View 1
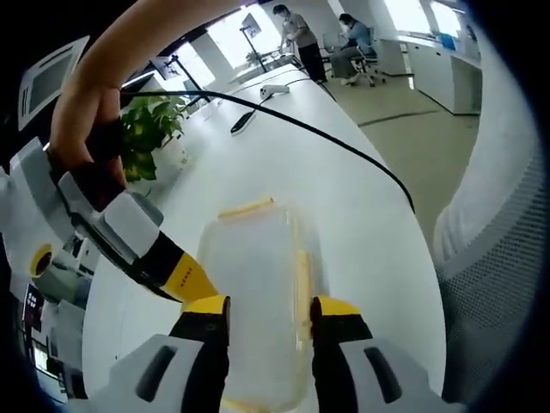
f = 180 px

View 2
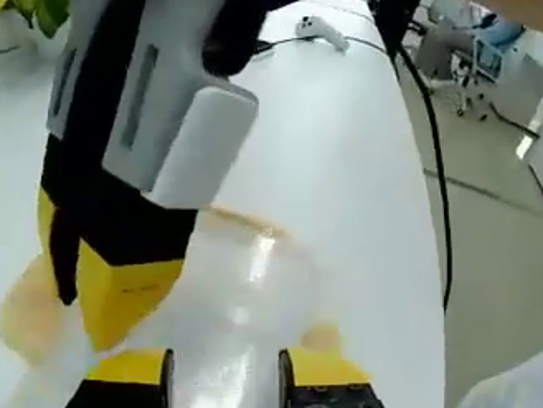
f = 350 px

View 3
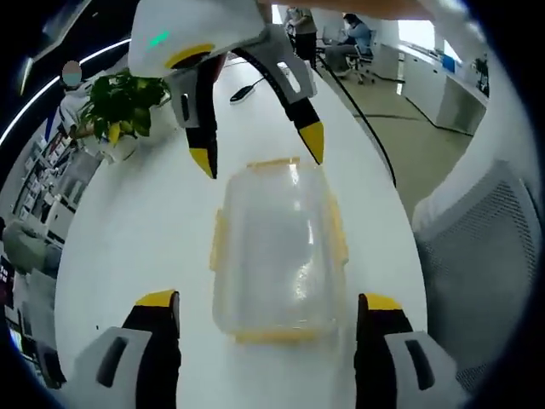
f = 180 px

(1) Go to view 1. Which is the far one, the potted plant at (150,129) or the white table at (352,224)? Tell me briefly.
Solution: My answer is the potted plant.
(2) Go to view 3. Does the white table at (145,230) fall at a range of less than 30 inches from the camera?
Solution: Yes.
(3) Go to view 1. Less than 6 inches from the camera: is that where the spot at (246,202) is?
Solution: No.
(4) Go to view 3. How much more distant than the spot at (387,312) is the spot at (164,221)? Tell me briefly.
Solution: The spot at (164,221) is 8.8 inches farther back.
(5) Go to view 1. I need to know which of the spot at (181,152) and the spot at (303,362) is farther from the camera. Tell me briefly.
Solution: The spot at (181,152), it's more distant.
